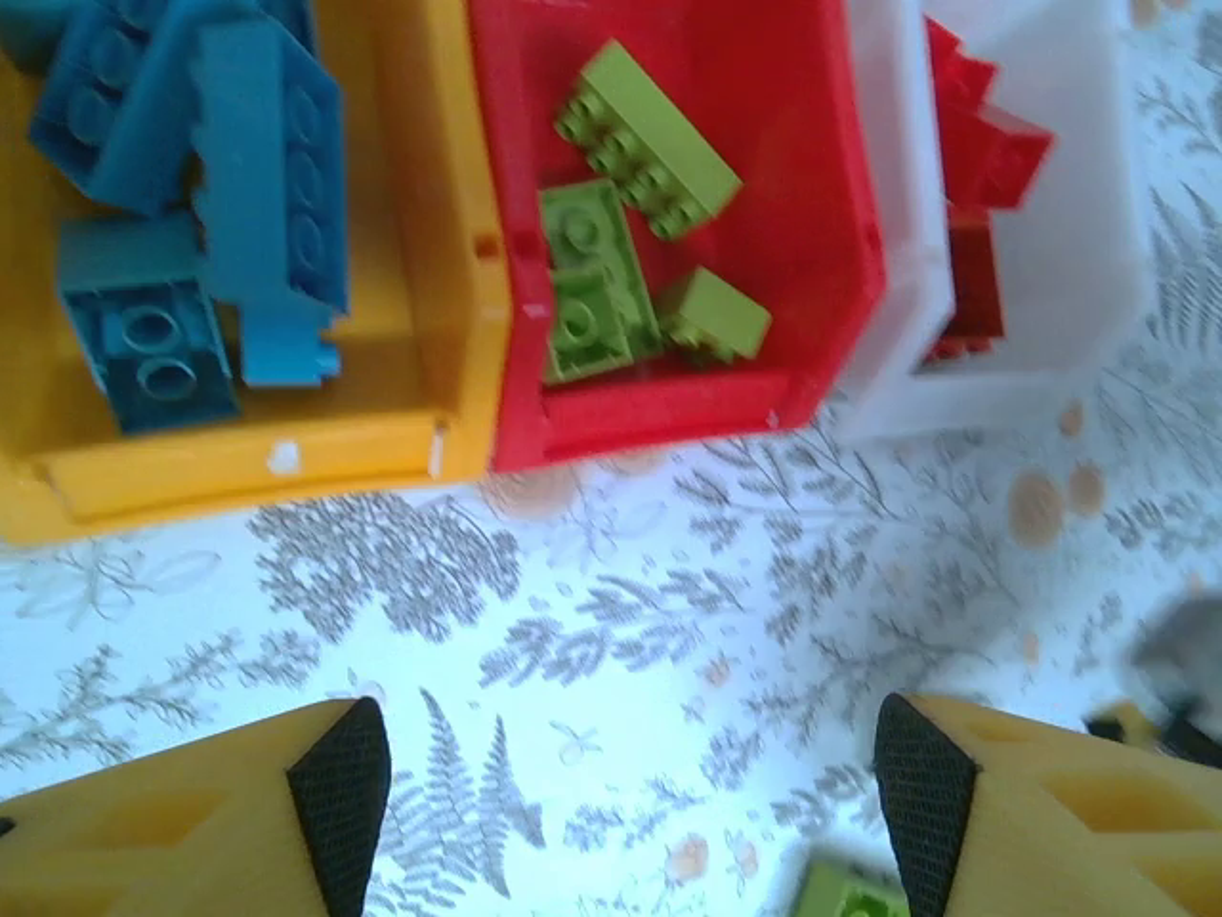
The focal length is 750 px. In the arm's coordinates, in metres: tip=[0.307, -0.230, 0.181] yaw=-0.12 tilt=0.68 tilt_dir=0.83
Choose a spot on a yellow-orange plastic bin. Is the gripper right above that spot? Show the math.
Yellow-orange plastic bin: pixel (405, 419)
Spot straight below the gripper: (412, 606)
Gap right in the picture ≈ -0.010 m
Gap up in the picture ≈ 0.055 m
Picture right, in the arm's axes = (cos(yaw), sin(yaw)) = (cos(-0.12), sin(-0.12)) = (0.993, -0.120)
Picture up, in the arm's axes = (-sin(yaw), cos(yaw)) = (0.120, 0.993)
Move = gap right * picture right + gap up * picture up = -0.010 * (0.993, -0.120) + 0.055 * (0.120, 0.993) = (-0.003, 0.056) m
Goal = tip + move = (0.307, -0.230) + (-0.003, 0.056) = (0.304, -0.174) m
Length of the move = sqrt((-0.003)^2 + 0.056^2) = 0.056 m
Lined up (within 0.02 m)? 0.056 >= 0.02, so no
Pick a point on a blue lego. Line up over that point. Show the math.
Blue lego: pixel (138, 306)
Spot straight below the gripper: (412, 606)
Gap right in the picture ≈ -0.074 m
Gap up in the picture ≈ 0.083 m
Picture right, in the arm's axes = (cos(yaw), sin(yaw)) = (cos(-0.12), sin(-0.12)) = (0.993, -0.120)
Picture up, in the arm's axes = (-sin(yaw), cos(yaw)) = (0.120, 0.993)
Move = gap right * picture right + gap up * picture up = -0.074 * (0.993, -0.120) + 0.083 * (0.120, 0.993) = (-0.064, 0.091) m
Goal = tip + move = (0.307, -0.230) + (-0.064, 0.091) = (0.243, -0.139) m
Length of the move = sqrt((-0.064)^2 + 0.091^2) = 0.111 m
Lined up already (within 0.02 m)? 0.111 >= 0.02, so no
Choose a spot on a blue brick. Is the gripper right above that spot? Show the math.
Blue brick: pixel (270, 132)
Spot straight below the gripper: (412, 606)
Gap right in the picture ≈ -0.044 m
Gap up in the picture ≈ 0.117 m
Picture right, in the arm's axes = (cos(yaw), sin(yaw)) = (cos(-0.12), sin(-0.12)) = (0.993, -0.120)
Picture up, in the arm's axes = (-sin(yaw), cos(yaw)) = (0.120, 0.993)
Move = gap right * picture right + gap up * picture up = -0.044 * (0.993, -0.120) + 0.117 * (0.120, 0.993) = (-0.030, 0.121) m
Goal = tip + move = (0.307, -0.230) + (-0.030, 0.121) = (0.277, -0.109) m
Length of the move = sqrt((-0.030)^2 + 0.121^2) = 0.125 m
Lined up (within 0.02 m)? 0.125 >= 0.02, so no
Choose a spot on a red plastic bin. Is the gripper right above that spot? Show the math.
Red plastic bin: pixel (757, 71)
Spot straight below the gripper: (412, 606)
Gap right in the picture ≈ 0.111 m
Gap up in the picture ≈ 0.186 m
Picture right, in the arm's axes = (cos(yaw), sin(yaw)) = (cos(-0.12), sin(-0.12)) = (0.993, -0.120)
Picture up, in the arm's axes = (-sin(yaw), cos(yaw)) = (0.120, 0.993)
Move = gap right * picture right + gap up * picture up = 0.111 * (0.993, -0.120) + 0.186 * (0.120, 0.993) = (0.133, 0.171) m
Goal = tip + move = (0.307, -0.230) + (0.133, 0.171) = (0.440, -0.059) m
Length of the move = sqrt(0.133^2 + 0.171^2) = 0.217 m
Lined up (within 0.02 m)? 0.217 >= 0.02, so no
